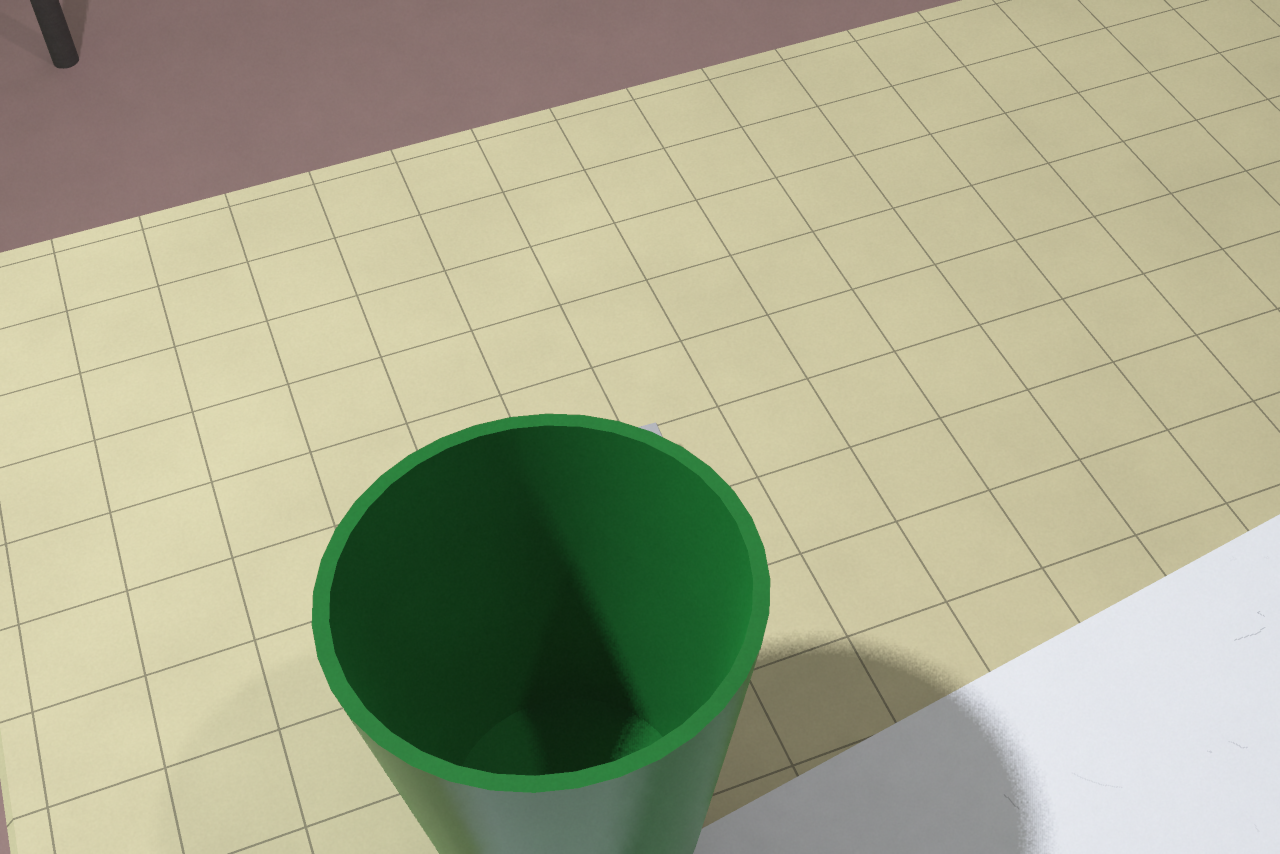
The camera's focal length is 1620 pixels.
From where the picture was taken, the cup seen at 546,634 is about 341 mm away.
Pixel 52,109 appears at a camera distance of 1714 mm.
The photo places pixel 604,734 at a depth of 349 mm.
